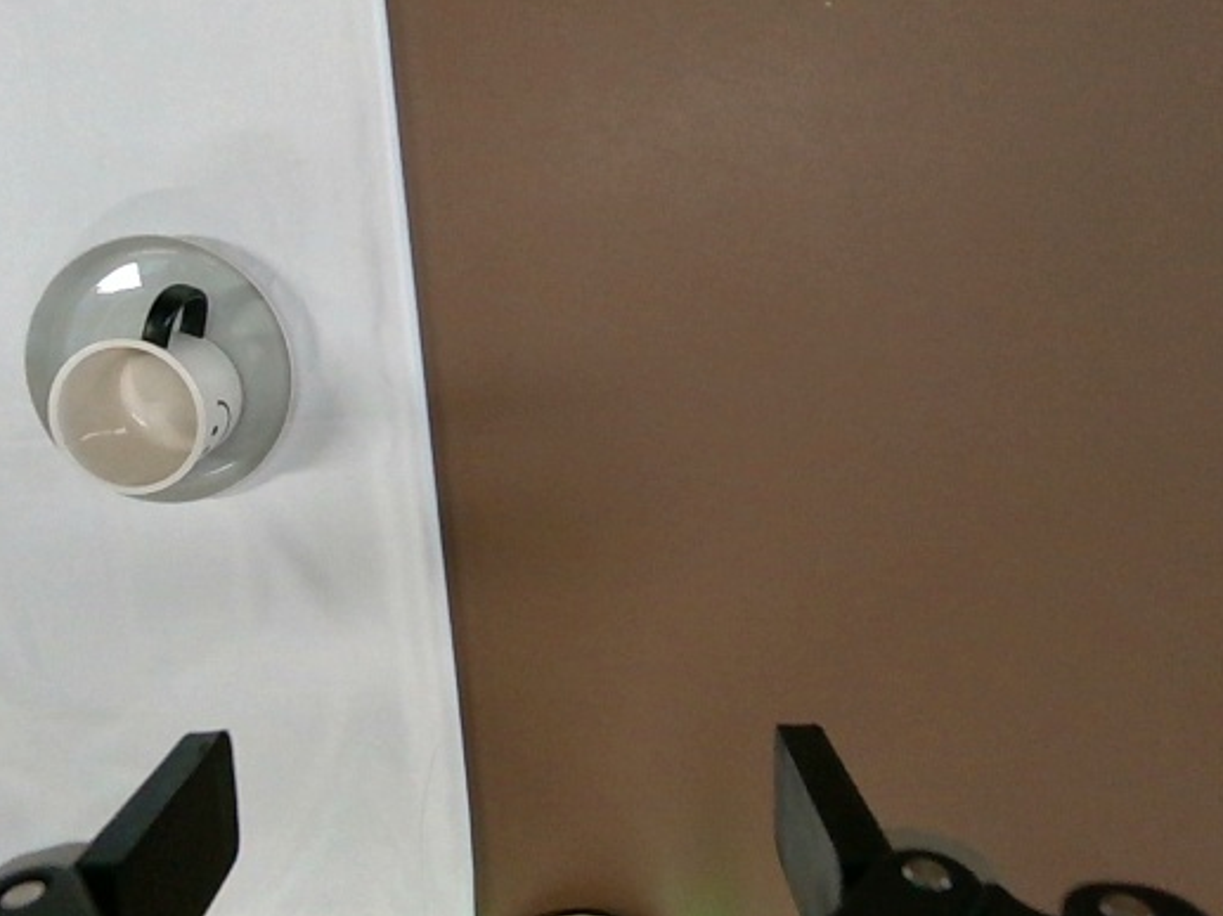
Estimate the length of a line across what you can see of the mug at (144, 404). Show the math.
Actual size ≈ 11.1 cm
Endpoints: (72, 456), (220, 350)
Size in the image = √((220 - 72)² + (456 - 350)²) = 182 px
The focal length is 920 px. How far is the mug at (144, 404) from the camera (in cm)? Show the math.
Distance = focal length · actual size / size in the image = 920 · 11.1 / 182 = 56.1 cm
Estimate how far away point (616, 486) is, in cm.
64.3
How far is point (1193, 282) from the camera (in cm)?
60.8
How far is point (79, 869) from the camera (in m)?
0.113
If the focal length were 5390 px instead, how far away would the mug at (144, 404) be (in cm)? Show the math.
Distance = focal length · actual size / size in the image = 5390 · 11.1 / 182 = 328.7 cm
